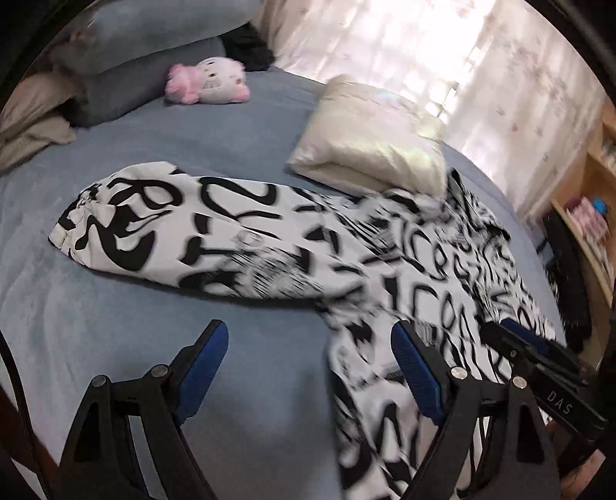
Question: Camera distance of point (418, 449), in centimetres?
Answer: Approximately 13.8 centimetres.

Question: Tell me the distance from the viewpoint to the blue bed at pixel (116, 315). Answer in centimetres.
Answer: About 14.4 centimetres from the camera.

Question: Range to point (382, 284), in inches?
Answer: About 9.5 inches from the camera.

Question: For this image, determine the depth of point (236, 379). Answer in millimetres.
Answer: I'd estimate 156 millimetres.

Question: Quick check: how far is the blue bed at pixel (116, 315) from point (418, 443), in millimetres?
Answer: My estimate is 278 millimetres.

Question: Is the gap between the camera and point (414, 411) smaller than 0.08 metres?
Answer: no

